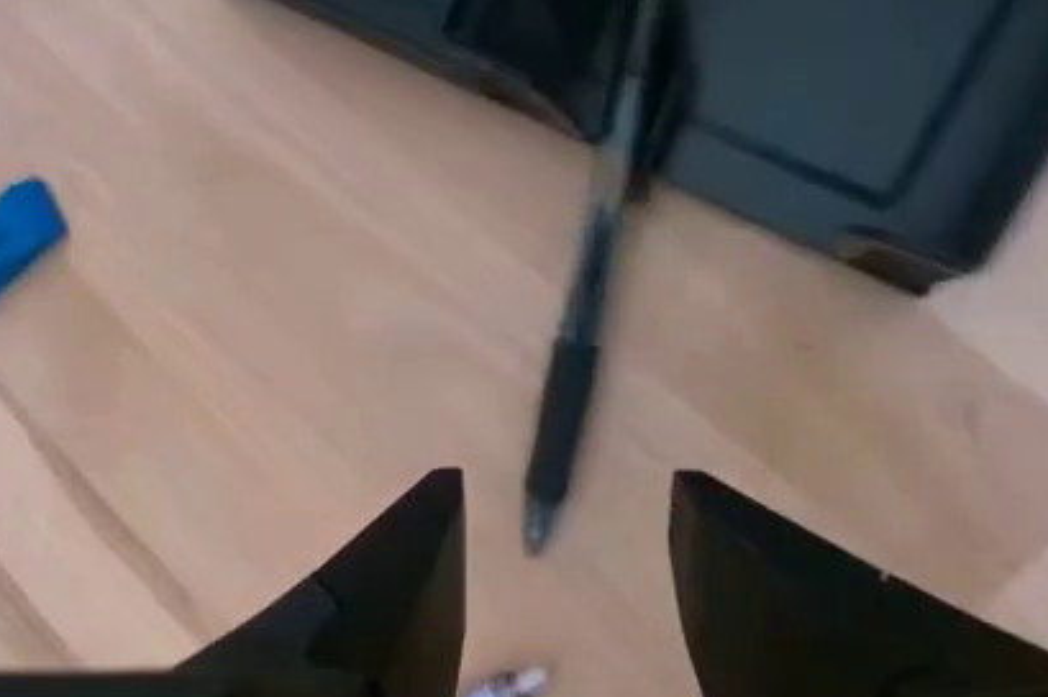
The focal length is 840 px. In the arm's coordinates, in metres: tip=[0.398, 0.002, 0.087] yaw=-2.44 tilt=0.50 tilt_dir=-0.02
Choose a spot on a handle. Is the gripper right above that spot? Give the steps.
Handle: pixel (572, 370)
Where the gripper would land: (680, 430)
Gap right in the image ≈ -0.025 m
Gap up in the image ≈ 0.014 m
Image right, in the arm's axes = (cos(yaw), sin(yaw)) = (cos(-2.44), sin(-2.44)) = (-0.764, -0.645)
Image up, in the arm's axes = (-sin(yaw), cos(yaw)) = (0.645, -0.764)
Move = gap right * image right + gap up * image up = -0.025 * (-0.764, -0.645) + 0.014 * (0.645, -0.764) = (0.028, 0.005) m
Target = tip + move = (0.398, 0.002) + (0.028, 0.005) = (0.426, 0.007) m
Distance to move = sqrt(0.028^2 + 0.005^2) = 0.028 m
Lined up (within 0.02 m)? 0.028 >= 0.02, so no
